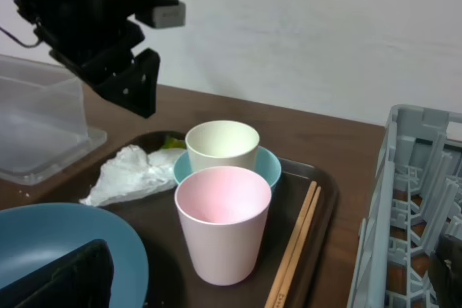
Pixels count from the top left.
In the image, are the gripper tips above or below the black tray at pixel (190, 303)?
Above.
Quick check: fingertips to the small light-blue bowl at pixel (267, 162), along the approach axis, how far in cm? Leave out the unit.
26.6
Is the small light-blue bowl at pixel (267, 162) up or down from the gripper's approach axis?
down
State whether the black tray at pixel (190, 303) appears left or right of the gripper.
left
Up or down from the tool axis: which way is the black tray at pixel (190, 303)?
down
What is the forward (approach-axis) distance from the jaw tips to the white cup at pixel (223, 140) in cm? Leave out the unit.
25.7
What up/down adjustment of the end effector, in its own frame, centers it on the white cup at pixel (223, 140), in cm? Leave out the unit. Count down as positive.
7.0
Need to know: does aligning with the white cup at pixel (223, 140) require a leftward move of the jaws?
Yes.
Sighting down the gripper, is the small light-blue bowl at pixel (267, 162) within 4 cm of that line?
No.
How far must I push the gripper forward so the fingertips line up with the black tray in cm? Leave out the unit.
11.7
